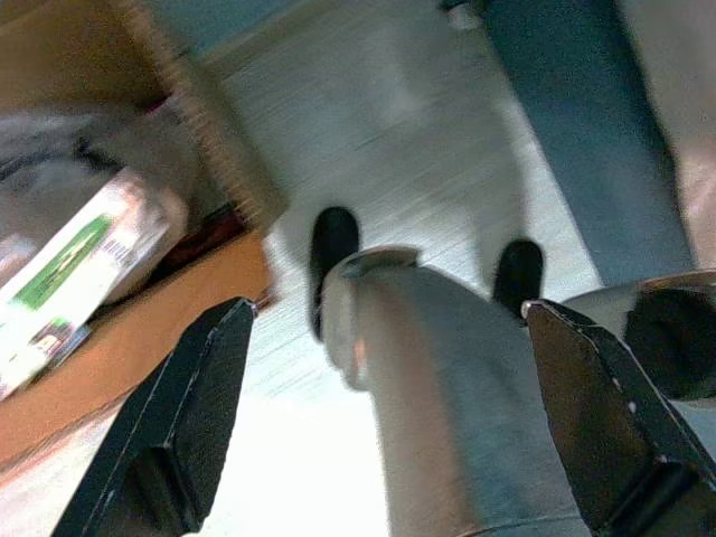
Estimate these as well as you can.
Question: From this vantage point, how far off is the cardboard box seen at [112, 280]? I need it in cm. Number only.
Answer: 29.7

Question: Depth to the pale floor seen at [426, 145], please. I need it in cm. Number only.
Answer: 62.2

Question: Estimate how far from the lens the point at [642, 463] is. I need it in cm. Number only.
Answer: 6.7

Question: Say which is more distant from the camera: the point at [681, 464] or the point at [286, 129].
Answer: point at [286, 129]

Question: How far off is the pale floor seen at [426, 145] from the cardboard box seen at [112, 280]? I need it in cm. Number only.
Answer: 44.7

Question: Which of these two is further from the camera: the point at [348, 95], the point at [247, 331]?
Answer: point at [348, 95]

